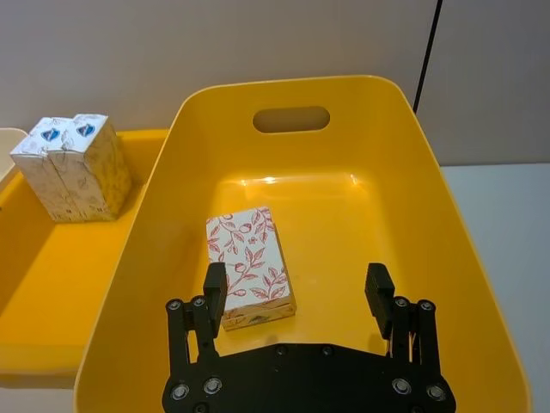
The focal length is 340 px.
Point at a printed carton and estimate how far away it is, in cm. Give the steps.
Pixel: (249, 265)
Edge pixels: (235, 213), (261, 322)
Size in the image = sqrt((261 - 235)**2 + (322 - 213)**2) = 112 px
True size ~ 10.2 cm
Depth = focal length * true size / size in the image = 340 * 10.2 / 112 = 31.0 cm
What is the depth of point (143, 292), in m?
0.221
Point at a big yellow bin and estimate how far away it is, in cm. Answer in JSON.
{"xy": [481, 284], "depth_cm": 17.7}
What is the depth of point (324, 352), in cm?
11.8
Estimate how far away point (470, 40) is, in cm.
29.5
